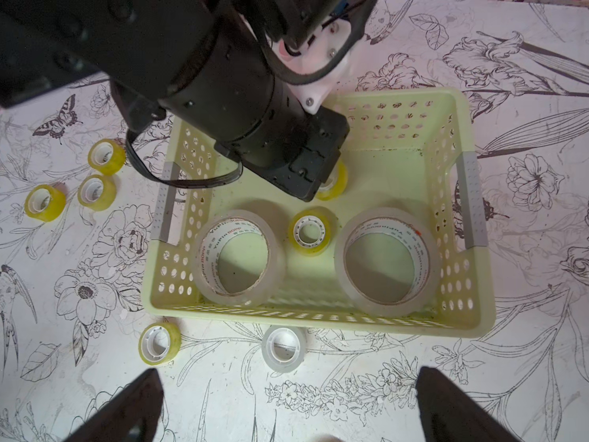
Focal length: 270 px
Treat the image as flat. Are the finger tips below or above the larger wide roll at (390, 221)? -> Below
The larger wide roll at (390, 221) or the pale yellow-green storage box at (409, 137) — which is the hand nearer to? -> The larger wide roll
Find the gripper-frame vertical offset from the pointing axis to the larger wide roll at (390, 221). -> 0.025 m down
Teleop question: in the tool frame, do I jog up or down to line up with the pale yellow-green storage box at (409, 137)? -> Up
